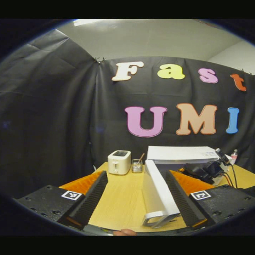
Operator: Camera distance of the surface at (192, 130) in metres?
Robot: Its depth is about 0.762 metres.
Operator: camera to the surface at (82, 67) distance pls
Use metres.
Robot: The depth is 0.755 metres.
Operator: Order the surface at (146, 144) and the surface at (134, 216) by distance to the camera: which is closest?
Robot: The surface at (134, 216) is the nearer one.
Operator: how far away is the surface at (83, 154) from the camera in this shot
Use metres.
Robot: About 0.877 metres from the camera.
